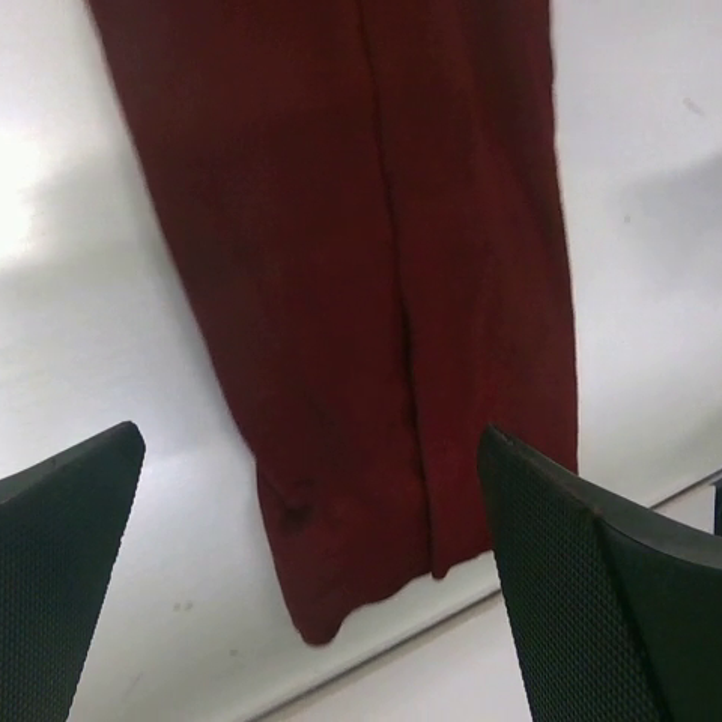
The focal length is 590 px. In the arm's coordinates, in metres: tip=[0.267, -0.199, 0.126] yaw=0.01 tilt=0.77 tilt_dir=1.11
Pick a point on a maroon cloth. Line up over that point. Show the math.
Maroon cloth: pixel (348, 158)
Going straight down, the gripper lands at: (212, 356)
Offset right in the image: about 0.058 m
Offset up in the image: about 0.080 m
Image right, in the arm's axes = (cos(yaw), sin(yaw)) = (cos(0.01), sin(0.01)) = (1.000, 0.010)
Image up, in the arm's axes = (-sin(yaw), cos(yaw)) = (-0.010, 1.000)
Move = offset right * image right + offset up * image up = 0.058 * (1.000, 0.010) + 0.080 * (-0.010, 1.000) = (0.057, 0.081) m
Goal = tip + move = (0.267, -0.199) + (0.057, 0.081) = (0.324, -0.118) m
Length of the move = sqrt(0.057^2 + 0.081^2) = 0.099 m
Lined up before the move (within 0.02 m)? 0.099 >= 0.02, so no
